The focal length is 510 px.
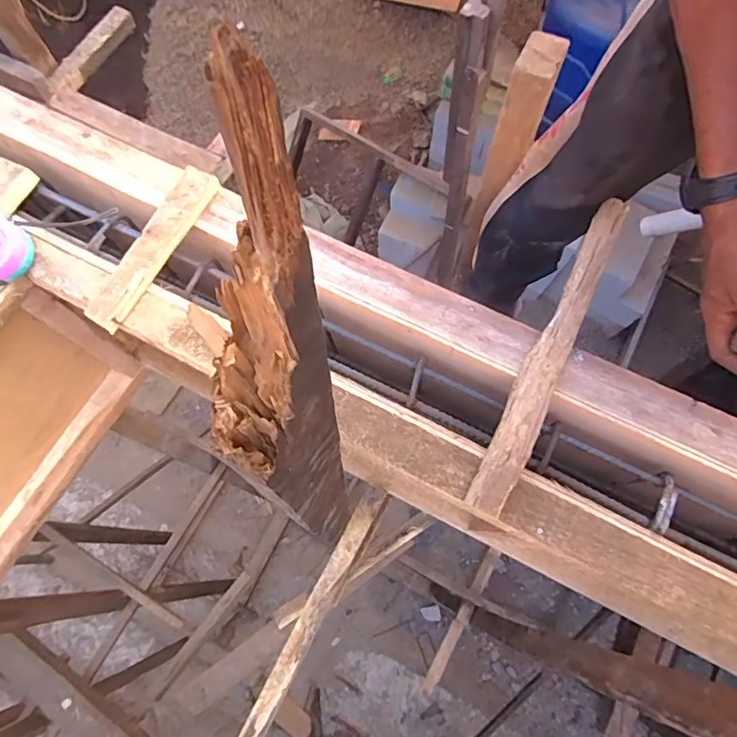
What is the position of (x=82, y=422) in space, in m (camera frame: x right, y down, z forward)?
(-0.539, 0.101, 0.961)

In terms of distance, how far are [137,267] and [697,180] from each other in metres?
0.59

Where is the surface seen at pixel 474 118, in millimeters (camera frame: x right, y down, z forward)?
(472, -1114, 2273)

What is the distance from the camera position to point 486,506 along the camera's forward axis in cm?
54.3

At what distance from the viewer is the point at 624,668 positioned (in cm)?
77.3

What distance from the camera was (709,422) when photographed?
58.7 cm

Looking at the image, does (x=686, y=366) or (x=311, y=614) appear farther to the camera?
(x=686, y=366)

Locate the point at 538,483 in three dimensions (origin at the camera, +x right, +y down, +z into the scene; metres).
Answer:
(0.189, 0.128, 0.566)

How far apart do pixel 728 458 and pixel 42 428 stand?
3.426 ft

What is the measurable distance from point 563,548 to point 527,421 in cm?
14.2

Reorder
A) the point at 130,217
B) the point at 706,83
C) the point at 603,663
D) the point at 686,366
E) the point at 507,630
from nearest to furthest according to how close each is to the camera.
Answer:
the point at 706,83, the point at 130,217, the point at 603,663, the point at 686,366, the point at 507,630

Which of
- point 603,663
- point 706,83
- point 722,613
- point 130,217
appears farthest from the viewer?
point 603,663

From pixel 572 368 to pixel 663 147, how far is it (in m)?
0.27

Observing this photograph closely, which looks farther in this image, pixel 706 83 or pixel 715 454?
pixel 715 454

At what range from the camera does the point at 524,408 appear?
1.893 ft

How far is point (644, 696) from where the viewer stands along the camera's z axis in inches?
27.27

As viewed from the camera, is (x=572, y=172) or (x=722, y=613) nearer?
(x=722, y=613)

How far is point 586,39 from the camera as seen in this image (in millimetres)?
2339

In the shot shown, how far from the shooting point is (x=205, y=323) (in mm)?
208

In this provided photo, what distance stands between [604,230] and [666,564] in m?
0.40

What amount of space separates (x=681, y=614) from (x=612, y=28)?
264.8 cm

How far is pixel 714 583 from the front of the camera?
536 millimetres

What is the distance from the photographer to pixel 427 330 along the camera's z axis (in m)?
0.63
